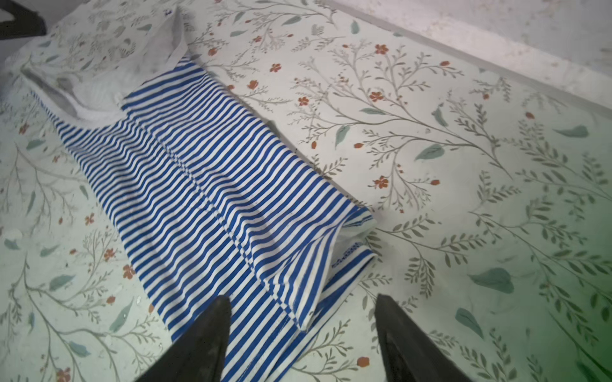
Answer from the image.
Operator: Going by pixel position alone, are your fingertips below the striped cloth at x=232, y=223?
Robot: yes
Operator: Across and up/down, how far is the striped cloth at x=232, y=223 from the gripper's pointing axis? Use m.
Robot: left 0.074, down 0.041
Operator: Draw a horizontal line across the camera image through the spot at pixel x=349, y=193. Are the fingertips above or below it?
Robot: below
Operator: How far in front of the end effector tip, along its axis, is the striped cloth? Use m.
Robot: 0.117
